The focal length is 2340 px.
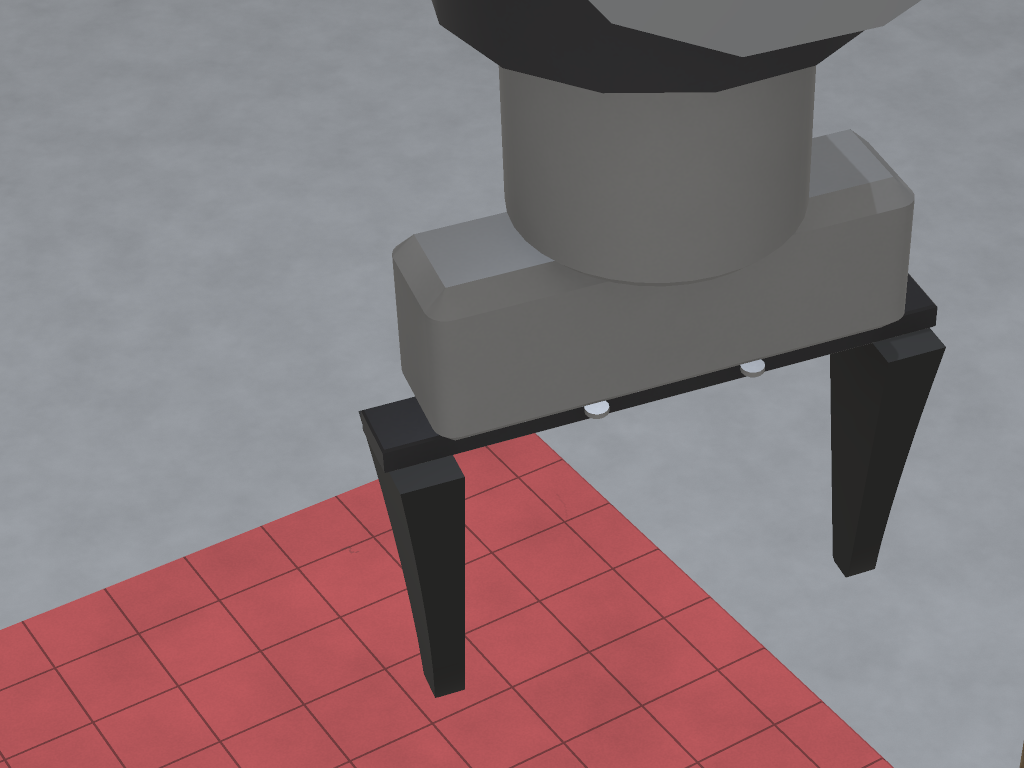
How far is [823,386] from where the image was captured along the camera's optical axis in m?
2.194

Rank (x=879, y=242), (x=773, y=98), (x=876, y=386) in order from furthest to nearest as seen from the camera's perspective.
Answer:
(x=876, y=386) > (x=879, y=242) > (x=773, y=98)

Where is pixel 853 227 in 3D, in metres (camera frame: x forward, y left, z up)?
(0.455, -0.067, 0.030)

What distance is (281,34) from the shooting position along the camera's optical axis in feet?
9.106

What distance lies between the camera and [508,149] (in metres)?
0.434

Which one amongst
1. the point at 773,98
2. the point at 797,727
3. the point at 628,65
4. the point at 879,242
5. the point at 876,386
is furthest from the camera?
the point at 797,727

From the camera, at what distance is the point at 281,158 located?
2.544 meters

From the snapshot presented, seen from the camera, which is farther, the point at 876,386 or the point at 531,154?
the point at 876,386

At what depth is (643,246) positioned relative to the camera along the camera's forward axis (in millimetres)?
423

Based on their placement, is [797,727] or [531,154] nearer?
[531,154]

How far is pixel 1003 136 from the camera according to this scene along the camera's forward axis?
100.73 inches

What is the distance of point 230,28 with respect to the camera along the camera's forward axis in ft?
9.152

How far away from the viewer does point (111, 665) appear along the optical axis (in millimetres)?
831

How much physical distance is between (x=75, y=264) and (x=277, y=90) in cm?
39.8

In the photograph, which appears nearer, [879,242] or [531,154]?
[531,154]

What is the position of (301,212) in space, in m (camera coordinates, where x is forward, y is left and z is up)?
(2.455, 0.221, 0.180)

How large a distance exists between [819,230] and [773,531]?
1589 mm

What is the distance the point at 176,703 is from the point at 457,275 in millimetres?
415

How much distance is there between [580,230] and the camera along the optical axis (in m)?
0.425

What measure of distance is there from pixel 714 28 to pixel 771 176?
0.071 metres

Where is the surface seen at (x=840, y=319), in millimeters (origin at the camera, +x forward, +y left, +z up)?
(469, -66, 13)

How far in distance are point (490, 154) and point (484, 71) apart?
0.187 meters

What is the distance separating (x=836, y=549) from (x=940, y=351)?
0.069 m
